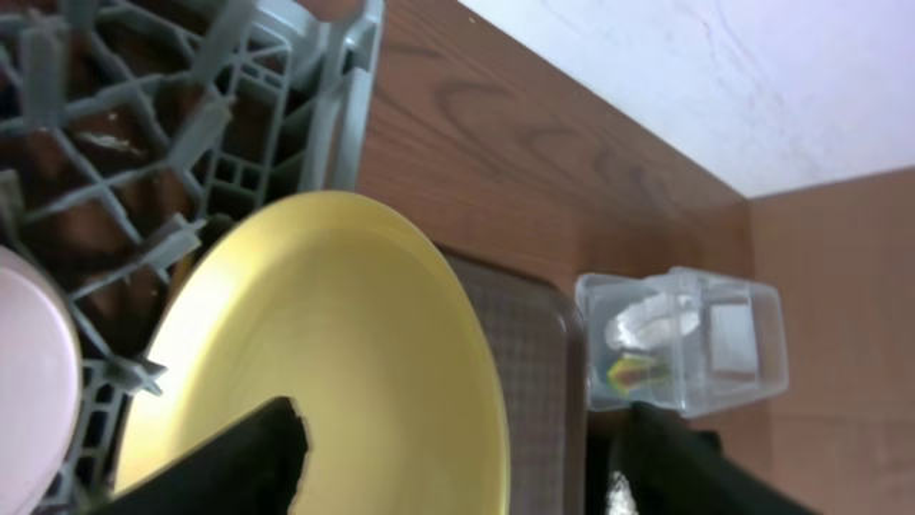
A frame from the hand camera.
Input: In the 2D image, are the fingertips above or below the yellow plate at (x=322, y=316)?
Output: The fingertips appear below the yellow plate at (x=322, y=316) in the 2D image.
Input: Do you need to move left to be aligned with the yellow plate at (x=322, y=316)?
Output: yes
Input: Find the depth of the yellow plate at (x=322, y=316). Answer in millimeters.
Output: I'd estimate 188 mm.
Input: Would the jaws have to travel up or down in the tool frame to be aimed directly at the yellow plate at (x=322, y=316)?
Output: Move down.
